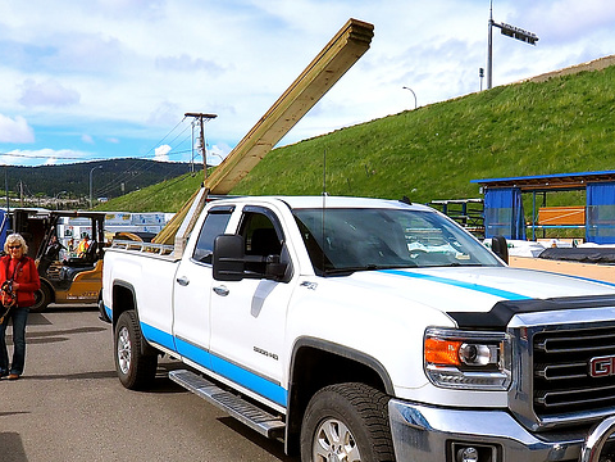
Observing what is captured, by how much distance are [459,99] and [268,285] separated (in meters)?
68.2

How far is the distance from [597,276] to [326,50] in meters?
7.30

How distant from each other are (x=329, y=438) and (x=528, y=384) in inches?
48.8

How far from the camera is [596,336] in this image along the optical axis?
130 inches

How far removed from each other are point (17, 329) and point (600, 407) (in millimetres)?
6935

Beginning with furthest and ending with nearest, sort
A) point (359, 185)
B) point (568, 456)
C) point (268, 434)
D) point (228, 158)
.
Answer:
point (359, 185), point (228, 158), point (268, 434), point (568, 456)

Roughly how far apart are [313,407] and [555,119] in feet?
169

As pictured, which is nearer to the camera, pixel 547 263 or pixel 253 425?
pixel 253 425

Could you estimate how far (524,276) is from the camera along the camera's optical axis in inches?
164

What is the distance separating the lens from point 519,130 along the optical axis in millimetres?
52464

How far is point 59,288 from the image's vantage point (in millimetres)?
14409

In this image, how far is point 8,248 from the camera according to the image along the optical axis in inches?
321

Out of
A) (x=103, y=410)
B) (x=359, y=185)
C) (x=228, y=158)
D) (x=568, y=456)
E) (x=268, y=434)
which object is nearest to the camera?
(x=568, y=456)

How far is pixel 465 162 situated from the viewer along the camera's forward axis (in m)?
50.8

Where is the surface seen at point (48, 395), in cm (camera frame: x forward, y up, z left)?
(717, -179, 283)

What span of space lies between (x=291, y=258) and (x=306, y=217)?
48 centimetres

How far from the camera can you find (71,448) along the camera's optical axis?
17.6 ft

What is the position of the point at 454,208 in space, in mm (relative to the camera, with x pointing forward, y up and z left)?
(43736, 1472, -9610)

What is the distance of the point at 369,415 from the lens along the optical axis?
3.49 meters

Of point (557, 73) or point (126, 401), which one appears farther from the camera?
point (557, 73)

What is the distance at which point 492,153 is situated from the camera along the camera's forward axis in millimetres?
50527

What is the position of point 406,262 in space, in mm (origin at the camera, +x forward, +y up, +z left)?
(4615, -217, -687)
